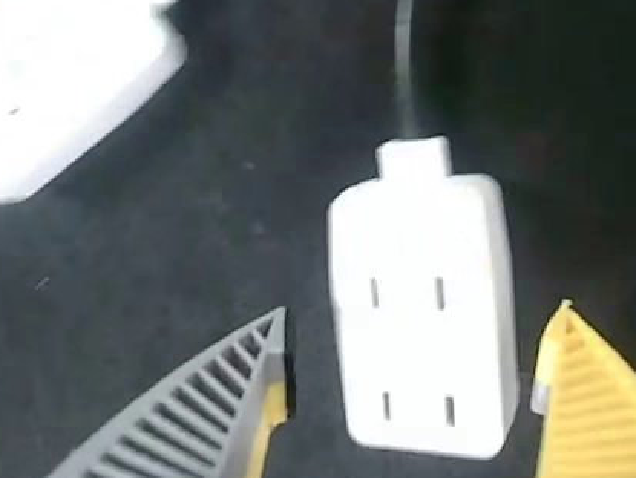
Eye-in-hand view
Operator: How far away from the viewer does the surface at <331, 411> sit?
Robot: 15.2 cm or so.
Operator: Guess how far the surface at <494, 36> is from the lens.
Robot: Depth: 13.1 cm.
Operator: What's the camera depth reading for the surface at <101, 166>?
Robot: Estimated at 14.9 cm.
Operator: Estimate, in the real 3D scene, the distance from the outlet socket at <425, 325> to the surface at <331, 411>.
Robot: About 4.1 cm apart.
Operator: What depth does the camera see the surface at <477, 13> at?
Robot: Roughly 13.0 cm.
Operator: Where along the depth axis is the outlet socket at <425, 325>, counting from the camera?
Robot: It's roughly 12.1 cm from the lens.
Operator: camera to the surface at <131, 66> distance pls
Robot: Its depth is about 12.7 cm.
